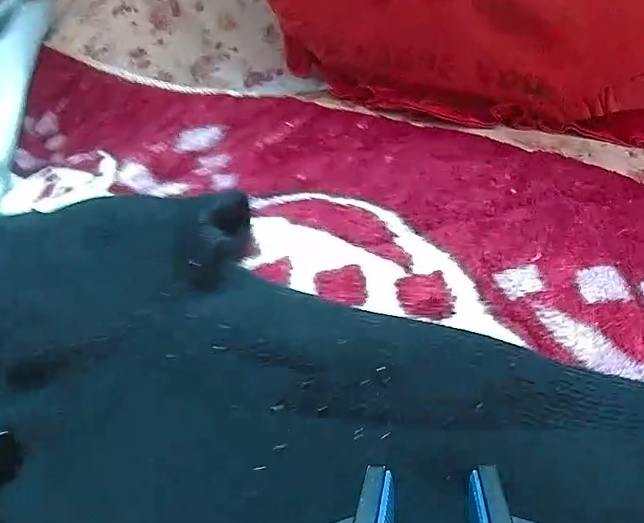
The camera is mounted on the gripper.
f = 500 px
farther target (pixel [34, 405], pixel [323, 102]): pixel [323, 102]
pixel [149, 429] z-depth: 6 inches
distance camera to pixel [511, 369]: 5 inches
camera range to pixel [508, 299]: 7 inches
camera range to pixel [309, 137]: 11 inches
